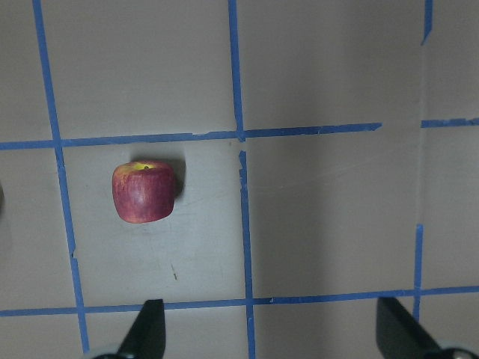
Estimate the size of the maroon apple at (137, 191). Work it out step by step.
True span: about 7.1 cm
Endpoints: (112, 191), (174, 191)
Apparent span = 174 - 112 = 62 px
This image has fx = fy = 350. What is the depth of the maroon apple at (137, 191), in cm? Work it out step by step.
Depth = focal length * true span / apparent span = 350 * 7.1 / 62 = 40.1 cm
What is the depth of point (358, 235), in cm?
48.1
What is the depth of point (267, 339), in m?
0.51
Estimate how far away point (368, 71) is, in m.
0.44
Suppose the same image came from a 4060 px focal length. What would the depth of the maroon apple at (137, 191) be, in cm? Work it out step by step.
Depth = focal length * true span / apparent span = 4060 * 7.1 / 62 = 464.9 cm
